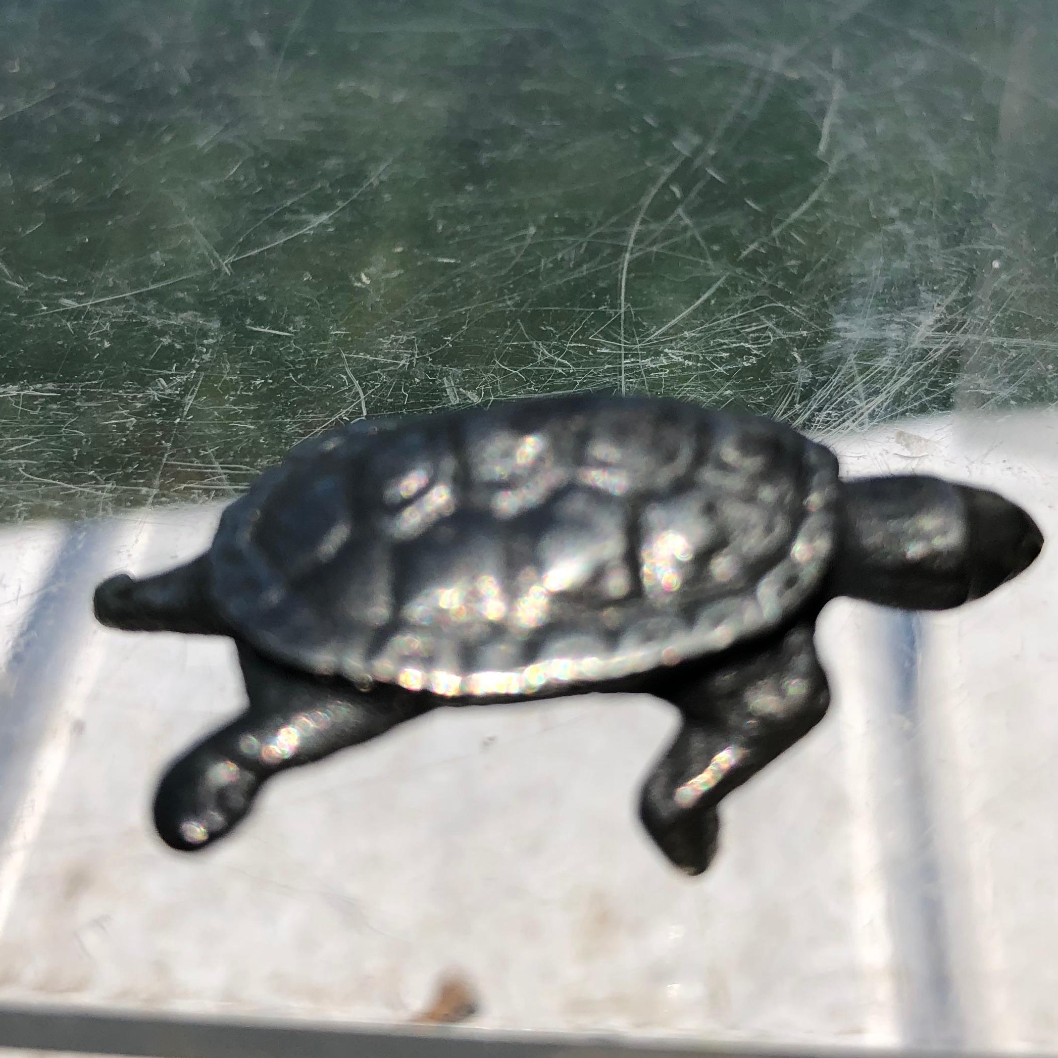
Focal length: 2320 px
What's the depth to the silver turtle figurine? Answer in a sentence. The silver turtle figurine sits 3.3 in from the camera.
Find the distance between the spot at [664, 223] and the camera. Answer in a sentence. Along the camera's viewing axis, the spot at [664, 223] is 4.1 in out.
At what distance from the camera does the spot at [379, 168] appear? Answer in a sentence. From the look of it, the spot at [379, 168] is 4.3 in from the camera.
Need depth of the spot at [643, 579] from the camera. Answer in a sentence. The scene depth at the spot at [643, 579] is 3.3 in.
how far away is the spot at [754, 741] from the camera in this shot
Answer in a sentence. From the viewpoint of this photo, the spot at [754, 741] is 3.3 in away.
